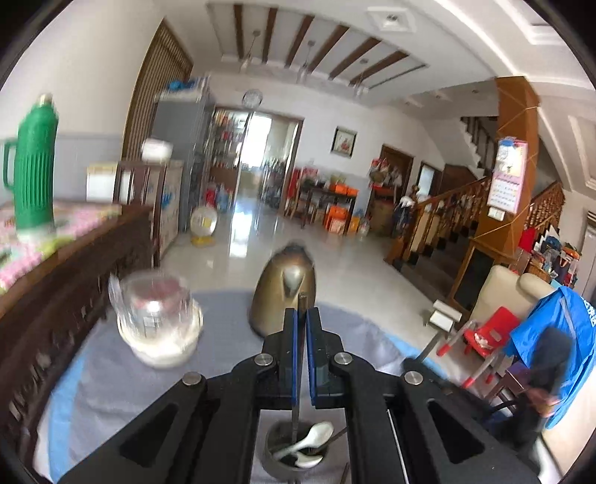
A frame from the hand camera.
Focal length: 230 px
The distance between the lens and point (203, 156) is 2.97 m.
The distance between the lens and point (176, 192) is 2.12 m.
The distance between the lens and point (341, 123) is 4.10 m.
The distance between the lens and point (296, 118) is 3.94 m.
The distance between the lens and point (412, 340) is 1.58 m.
